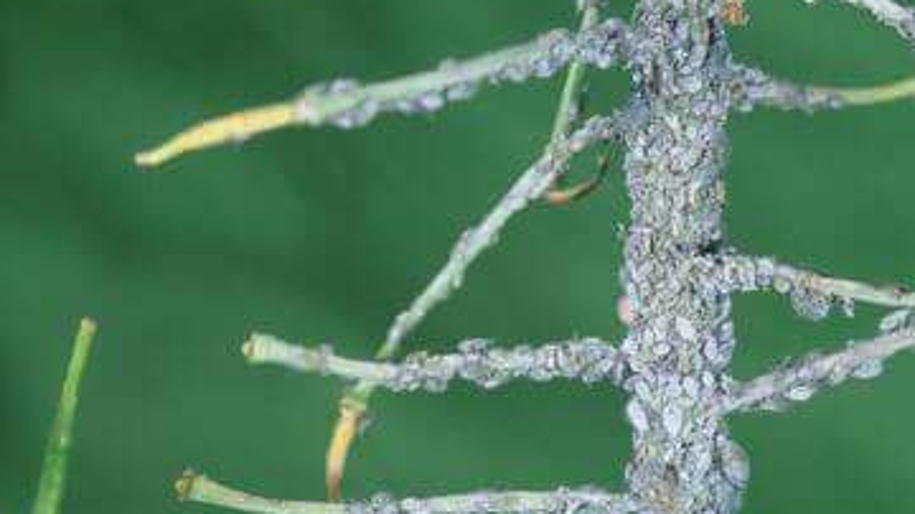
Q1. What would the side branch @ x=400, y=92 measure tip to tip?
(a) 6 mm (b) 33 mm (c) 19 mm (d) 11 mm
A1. b

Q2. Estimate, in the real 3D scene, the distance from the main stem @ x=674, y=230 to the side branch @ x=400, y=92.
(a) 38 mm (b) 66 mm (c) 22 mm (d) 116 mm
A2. c

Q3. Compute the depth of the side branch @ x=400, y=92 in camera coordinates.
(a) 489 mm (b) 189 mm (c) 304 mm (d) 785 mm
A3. b

